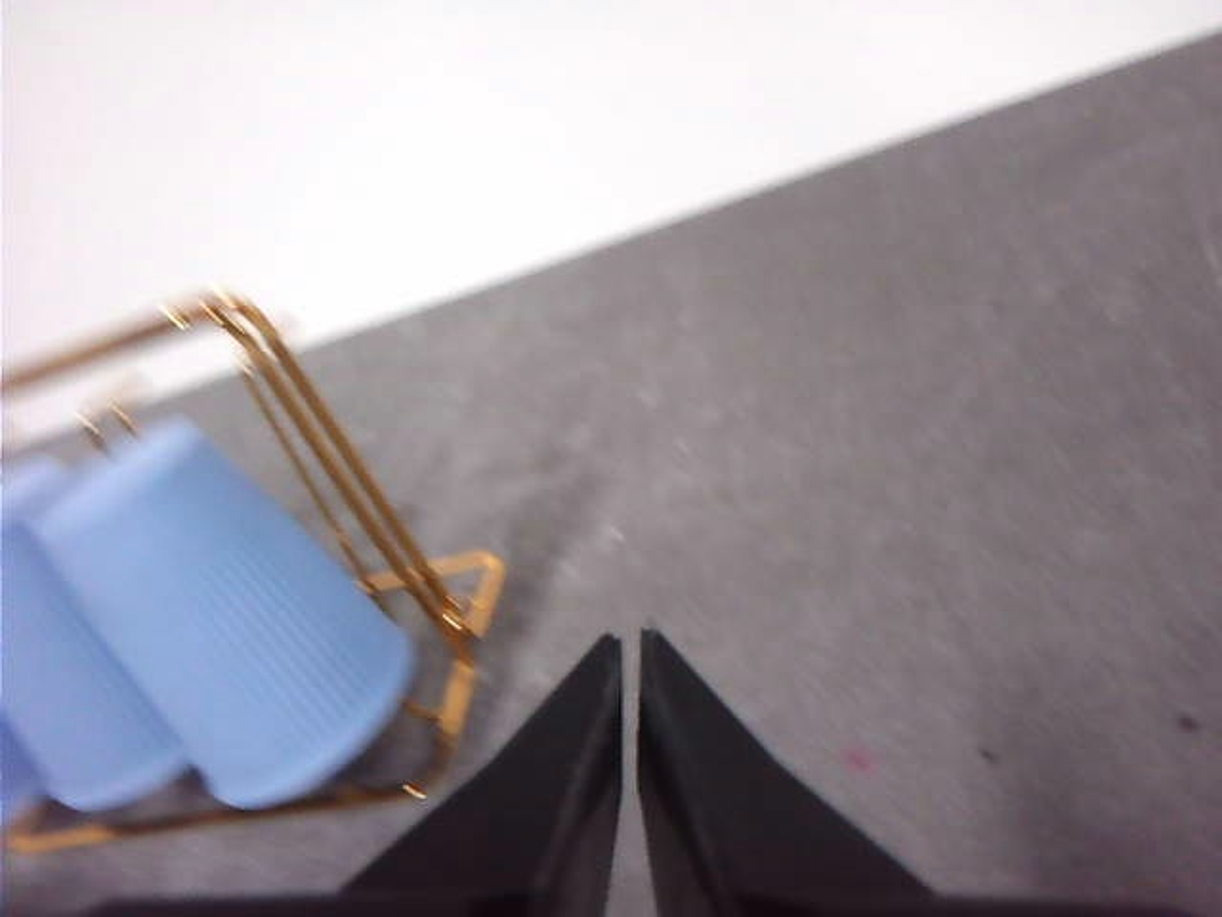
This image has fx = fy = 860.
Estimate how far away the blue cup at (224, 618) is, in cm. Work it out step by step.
Physical span ~ 12.2 cm
Edge pixels: (94, 473), (350, 759)
Apparent span = sqrt((350 - 94)**2 + (759 - 473)**2) = 384 px
Distance from the camera = focal length * physical span / apparent span = 860 * 12.2 / 384 = 27.3 cm
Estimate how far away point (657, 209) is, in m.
0.70
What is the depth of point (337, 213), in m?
0.73
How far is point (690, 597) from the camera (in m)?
0.34
